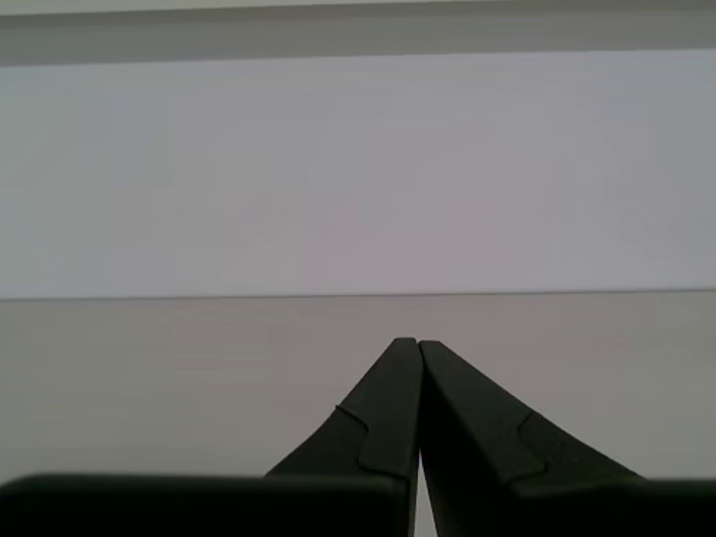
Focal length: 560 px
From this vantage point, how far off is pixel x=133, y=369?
18.0 inches
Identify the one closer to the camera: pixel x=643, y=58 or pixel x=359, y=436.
pixel x=359, y=436
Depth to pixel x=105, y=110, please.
18.0 inches
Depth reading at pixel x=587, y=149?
18.0 inches
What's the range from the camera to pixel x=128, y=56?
17.1 inches
